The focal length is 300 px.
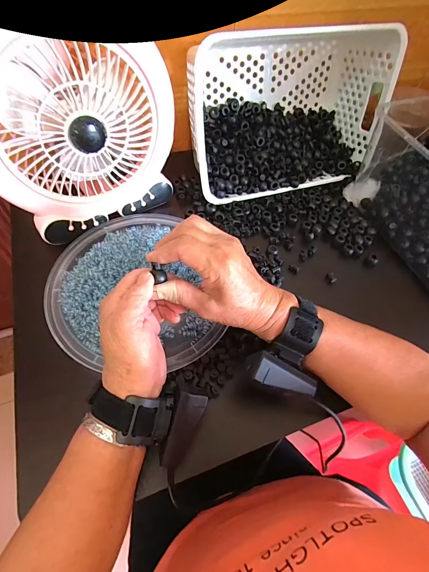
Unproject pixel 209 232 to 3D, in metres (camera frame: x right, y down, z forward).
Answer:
(-0.004, -0.049, 0.275)

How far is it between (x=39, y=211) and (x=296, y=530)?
434 mm

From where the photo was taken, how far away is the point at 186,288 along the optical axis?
0.273 meters

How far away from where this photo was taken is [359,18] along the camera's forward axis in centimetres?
50.6

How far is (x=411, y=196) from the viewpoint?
0.469 meters

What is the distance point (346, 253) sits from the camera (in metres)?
0.449

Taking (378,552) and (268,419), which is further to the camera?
(268,419)

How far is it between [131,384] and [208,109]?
17.28 inches

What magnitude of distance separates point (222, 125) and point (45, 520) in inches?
20.83

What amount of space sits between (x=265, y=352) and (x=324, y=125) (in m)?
0.476

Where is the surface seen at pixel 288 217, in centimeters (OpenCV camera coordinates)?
(11.9, -11.0, 47.8)

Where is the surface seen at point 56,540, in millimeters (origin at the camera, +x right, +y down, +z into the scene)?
(-111, 179, 209)

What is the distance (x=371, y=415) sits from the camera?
298 mm

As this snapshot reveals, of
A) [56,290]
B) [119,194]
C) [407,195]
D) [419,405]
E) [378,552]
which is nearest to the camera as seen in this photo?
[378,552]

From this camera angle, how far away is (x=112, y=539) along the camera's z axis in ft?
0.774

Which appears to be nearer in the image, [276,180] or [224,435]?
[224,435]

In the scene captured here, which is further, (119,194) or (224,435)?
(119,194)

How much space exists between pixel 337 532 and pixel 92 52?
1.545 feet

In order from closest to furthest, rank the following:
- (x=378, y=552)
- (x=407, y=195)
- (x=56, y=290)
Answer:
(x=378, y=552) → (x=56, y=290) → (x=407, y=195)

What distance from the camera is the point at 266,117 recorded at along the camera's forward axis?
0.507 m

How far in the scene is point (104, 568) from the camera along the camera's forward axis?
0.234 m

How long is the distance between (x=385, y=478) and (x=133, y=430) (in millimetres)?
554

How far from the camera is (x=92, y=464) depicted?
0.739 ft
